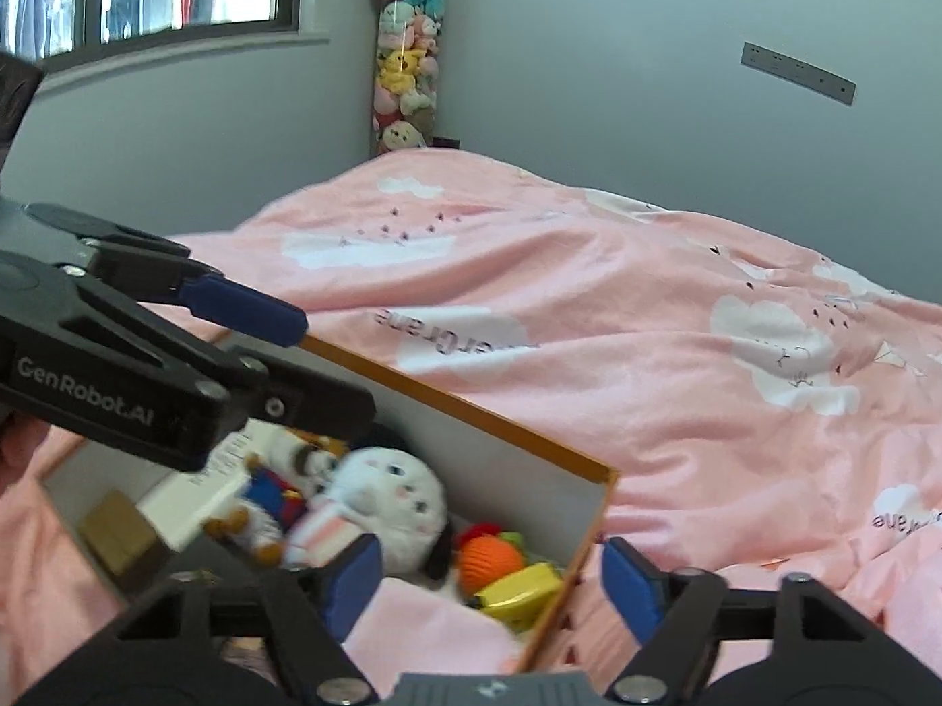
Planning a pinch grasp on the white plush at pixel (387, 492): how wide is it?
about 8.1 cm
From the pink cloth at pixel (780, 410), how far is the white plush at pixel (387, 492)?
about 39.2 cm
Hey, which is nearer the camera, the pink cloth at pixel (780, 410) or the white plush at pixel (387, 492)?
the white plush
